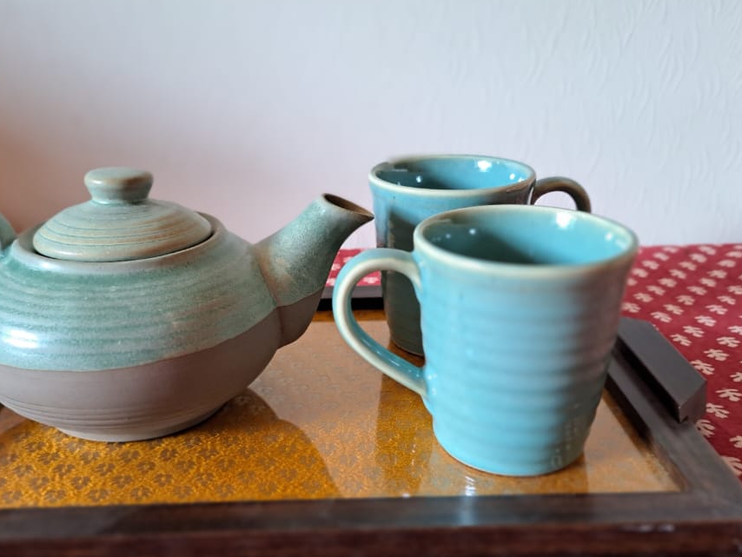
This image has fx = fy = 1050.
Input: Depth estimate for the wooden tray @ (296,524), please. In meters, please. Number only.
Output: 0.43
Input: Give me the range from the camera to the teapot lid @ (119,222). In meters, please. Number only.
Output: 0.48
